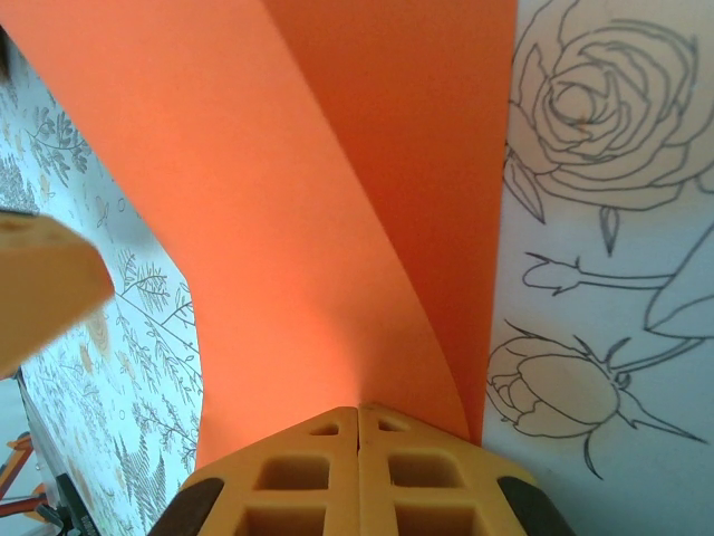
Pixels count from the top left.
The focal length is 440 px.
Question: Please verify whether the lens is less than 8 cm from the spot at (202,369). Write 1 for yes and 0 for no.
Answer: 0

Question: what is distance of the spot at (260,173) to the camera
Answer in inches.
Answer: 4 in

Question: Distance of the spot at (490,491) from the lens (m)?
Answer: 0.06 m

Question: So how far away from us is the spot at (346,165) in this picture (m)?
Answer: 0.08 m

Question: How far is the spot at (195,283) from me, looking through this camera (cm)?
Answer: 13 cm

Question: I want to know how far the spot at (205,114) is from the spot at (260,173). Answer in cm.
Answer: 2 cm

